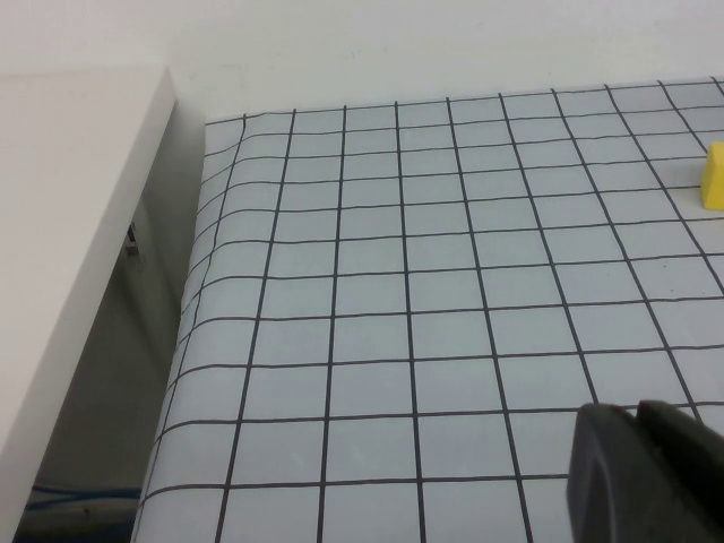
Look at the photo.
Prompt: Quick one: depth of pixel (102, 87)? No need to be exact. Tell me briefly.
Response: From the viewpoint of this photo, pixel (102, 87) is 0.66m away.

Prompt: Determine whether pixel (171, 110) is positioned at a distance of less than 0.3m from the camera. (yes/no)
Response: No

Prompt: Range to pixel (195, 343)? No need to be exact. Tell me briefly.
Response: Along the camera's viewing axis, pixel (195, 343) is 0.46m out.

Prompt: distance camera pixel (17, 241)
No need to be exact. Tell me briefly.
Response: The depth of pixel (17, 241) is 0.48m.

